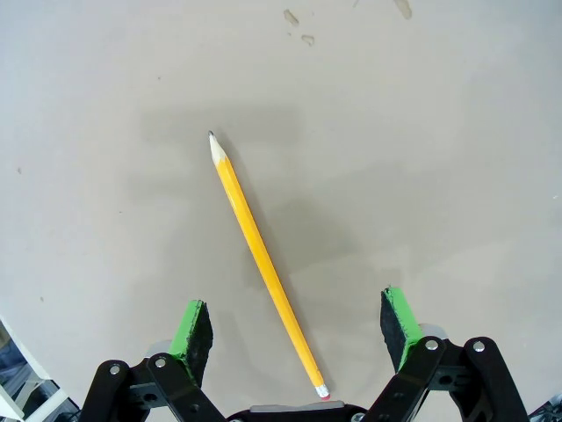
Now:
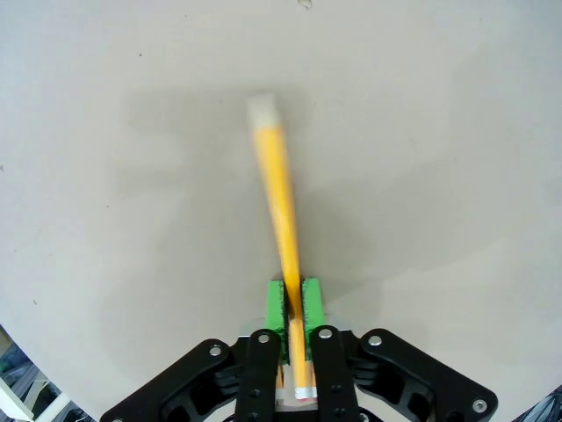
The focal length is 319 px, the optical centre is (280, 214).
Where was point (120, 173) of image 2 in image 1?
[129, 179]
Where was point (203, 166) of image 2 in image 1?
[205, 175]
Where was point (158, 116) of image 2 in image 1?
[166, 128]
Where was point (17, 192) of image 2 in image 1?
[29, 193]
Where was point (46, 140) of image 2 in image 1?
[61, 145]
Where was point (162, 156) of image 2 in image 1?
[168, 165]
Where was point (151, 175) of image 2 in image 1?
[158, 181]
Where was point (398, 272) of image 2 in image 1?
[381, 276]
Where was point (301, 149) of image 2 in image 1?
[293, 161]
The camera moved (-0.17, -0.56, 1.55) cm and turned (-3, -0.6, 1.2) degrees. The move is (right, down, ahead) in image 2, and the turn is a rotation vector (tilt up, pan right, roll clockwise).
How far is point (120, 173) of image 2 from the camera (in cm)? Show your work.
Match in image 1: (129, 179)
Lens distortion: too large to triangulate
Depth by eye ≈ 14.1 cm
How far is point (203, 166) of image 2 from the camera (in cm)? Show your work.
Match in image 1: (205, 175)
Lens distortion: small
Corrected for the turn = (205, 175) rotated by (3, 0.6, -1.2) degrees = (207, 160)
Disparity in y = 160 - 166 = -6 px, too small to triangulate
Depth by eye ≈ 13.9 cm
